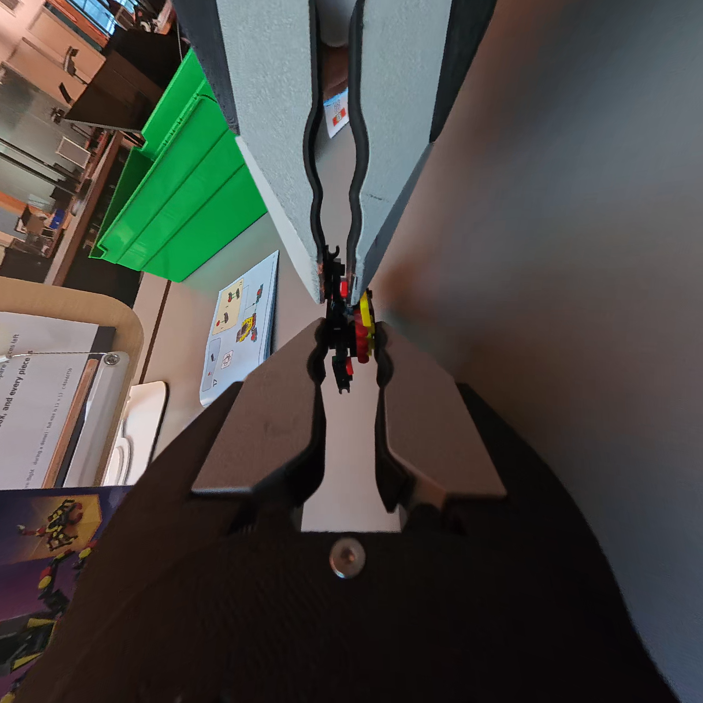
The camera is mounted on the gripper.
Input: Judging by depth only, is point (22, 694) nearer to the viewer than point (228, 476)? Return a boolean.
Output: true
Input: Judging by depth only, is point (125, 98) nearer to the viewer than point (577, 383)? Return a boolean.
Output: false
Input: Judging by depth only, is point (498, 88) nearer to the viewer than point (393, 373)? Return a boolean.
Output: false
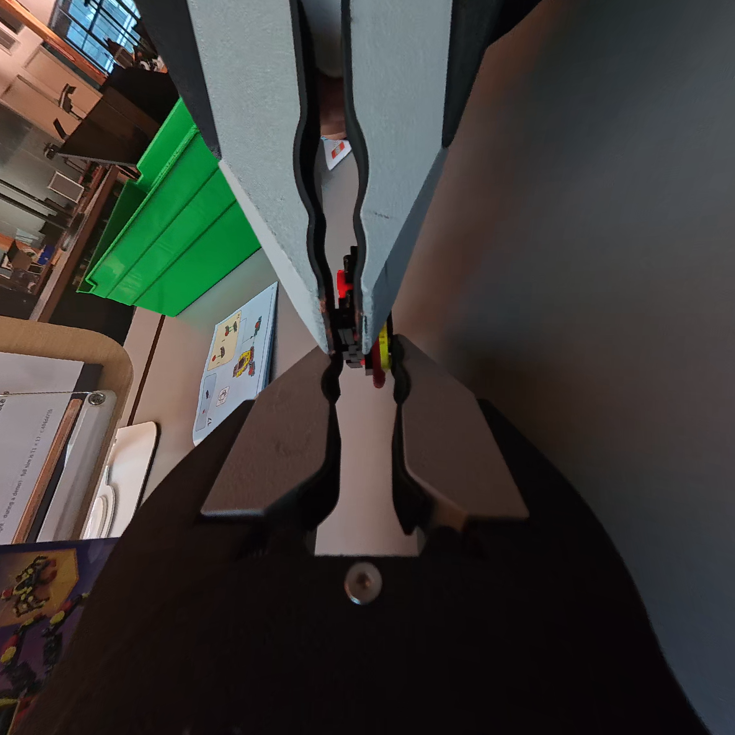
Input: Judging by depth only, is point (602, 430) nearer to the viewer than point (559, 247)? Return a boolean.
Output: true
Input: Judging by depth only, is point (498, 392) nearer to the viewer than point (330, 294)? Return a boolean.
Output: false
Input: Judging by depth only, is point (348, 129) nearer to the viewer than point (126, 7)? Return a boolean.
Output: true
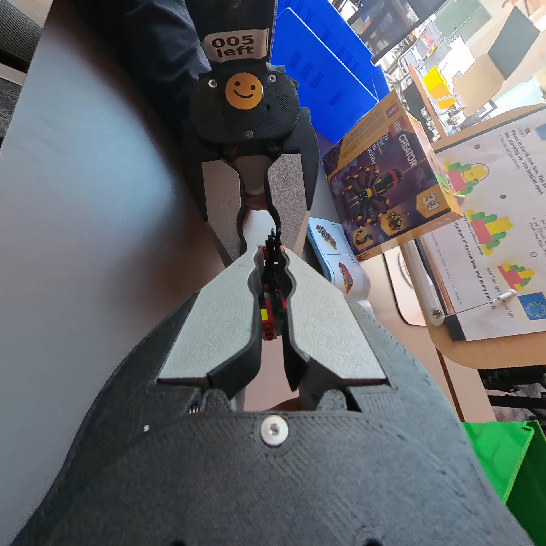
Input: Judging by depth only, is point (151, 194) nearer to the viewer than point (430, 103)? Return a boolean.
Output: true
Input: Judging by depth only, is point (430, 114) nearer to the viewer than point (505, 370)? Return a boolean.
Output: false
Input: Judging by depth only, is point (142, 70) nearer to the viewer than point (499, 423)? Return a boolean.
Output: true
